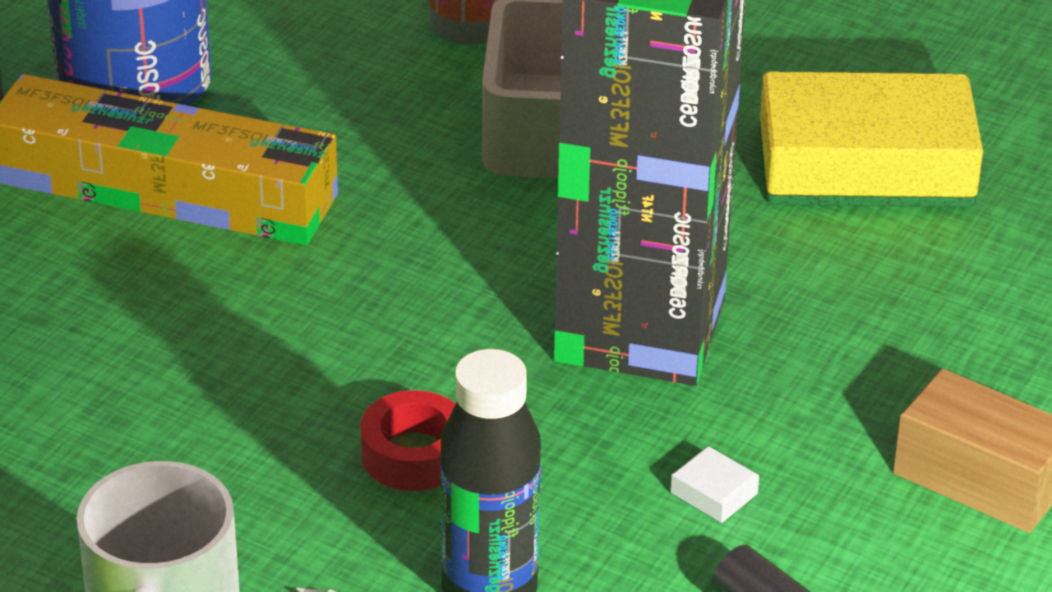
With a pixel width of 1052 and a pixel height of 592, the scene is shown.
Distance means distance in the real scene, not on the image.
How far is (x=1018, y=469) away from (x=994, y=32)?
0.412 metres

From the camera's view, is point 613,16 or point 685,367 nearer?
point 613,16

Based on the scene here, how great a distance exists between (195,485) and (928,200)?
474 millimetres

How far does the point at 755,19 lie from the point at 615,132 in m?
0.356

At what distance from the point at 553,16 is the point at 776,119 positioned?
0.479 feet

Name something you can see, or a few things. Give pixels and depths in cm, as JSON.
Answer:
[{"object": "sponge", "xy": [869, 140], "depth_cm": 155.2}, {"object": "bottle", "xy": [490, 479], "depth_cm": 127.8}]

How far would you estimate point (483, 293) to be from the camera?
150.9cm

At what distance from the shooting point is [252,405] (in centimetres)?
144.0

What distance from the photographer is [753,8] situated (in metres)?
1.713

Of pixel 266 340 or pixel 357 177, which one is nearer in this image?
pixel 266 340

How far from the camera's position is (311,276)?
1.518 metres

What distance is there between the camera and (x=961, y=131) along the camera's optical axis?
156.0cm

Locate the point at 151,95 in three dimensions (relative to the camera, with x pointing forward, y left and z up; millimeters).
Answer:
(1603, 202, 108)

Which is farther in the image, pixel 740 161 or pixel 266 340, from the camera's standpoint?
pixel 740 161

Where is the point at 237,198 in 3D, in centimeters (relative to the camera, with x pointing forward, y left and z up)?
(153.1, 14.9, 5.0)

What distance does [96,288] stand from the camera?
4.950 feet

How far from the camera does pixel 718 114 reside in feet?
4.482

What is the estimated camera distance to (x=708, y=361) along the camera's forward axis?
147.0 centimetres
